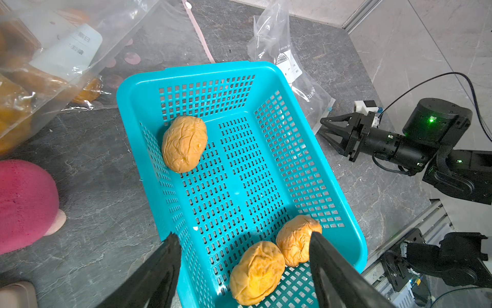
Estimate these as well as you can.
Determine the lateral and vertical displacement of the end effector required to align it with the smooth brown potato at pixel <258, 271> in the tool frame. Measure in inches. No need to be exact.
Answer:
right: 1 inch, then down: 6 inches
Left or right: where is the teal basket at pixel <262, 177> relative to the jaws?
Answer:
right
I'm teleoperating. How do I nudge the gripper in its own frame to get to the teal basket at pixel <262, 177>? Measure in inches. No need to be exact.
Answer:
right: 1 inch; down: 5 inches; forward: 9 inches
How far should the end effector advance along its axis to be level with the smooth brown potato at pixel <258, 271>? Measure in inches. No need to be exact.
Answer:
approx. 3 inches
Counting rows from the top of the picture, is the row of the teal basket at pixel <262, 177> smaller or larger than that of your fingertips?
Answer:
smaller
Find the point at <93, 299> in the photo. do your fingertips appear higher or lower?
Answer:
higher
